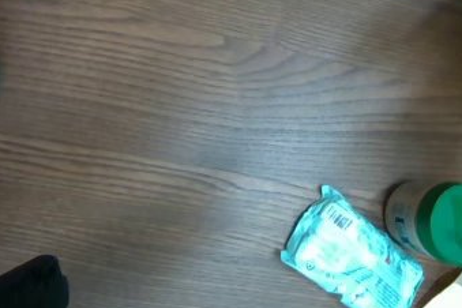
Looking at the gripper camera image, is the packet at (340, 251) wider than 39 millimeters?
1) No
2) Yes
2) Yes
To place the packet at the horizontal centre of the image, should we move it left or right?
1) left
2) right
1) left
